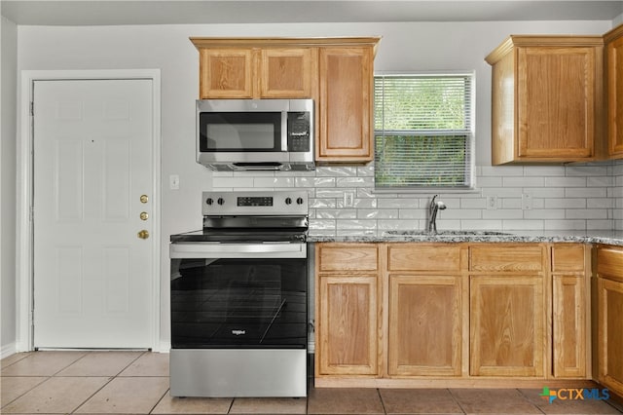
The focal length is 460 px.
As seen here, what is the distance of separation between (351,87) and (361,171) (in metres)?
0.64

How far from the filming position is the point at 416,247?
8.57 feet

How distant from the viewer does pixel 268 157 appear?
2.85 m

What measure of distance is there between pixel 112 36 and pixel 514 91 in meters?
2.83

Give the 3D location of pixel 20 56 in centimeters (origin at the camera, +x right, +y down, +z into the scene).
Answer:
(-214, -111, 340)

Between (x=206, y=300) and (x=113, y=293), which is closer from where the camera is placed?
(x=206, y=300)

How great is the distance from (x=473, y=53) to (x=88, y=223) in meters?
3.05

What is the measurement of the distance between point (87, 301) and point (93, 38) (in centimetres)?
193

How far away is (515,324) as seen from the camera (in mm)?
2578

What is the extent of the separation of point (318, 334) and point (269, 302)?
1.19ft

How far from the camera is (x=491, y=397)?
8.27 ft

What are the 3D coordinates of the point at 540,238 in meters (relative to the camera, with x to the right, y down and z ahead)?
(1.28, 0.17, 2.57)

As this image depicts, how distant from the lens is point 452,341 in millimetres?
2596

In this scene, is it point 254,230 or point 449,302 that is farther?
point 254,230

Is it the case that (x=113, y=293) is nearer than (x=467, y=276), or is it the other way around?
(x=467, y=276)

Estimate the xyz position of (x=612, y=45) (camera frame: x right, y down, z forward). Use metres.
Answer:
(1.83, -0.98, 2.80)

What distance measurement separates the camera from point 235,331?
2506mm

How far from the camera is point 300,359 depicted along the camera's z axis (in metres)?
2.50

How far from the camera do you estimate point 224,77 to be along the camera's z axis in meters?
2.94

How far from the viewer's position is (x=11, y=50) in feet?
10.9

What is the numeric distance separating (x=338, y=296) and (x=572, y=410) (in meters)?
1.35
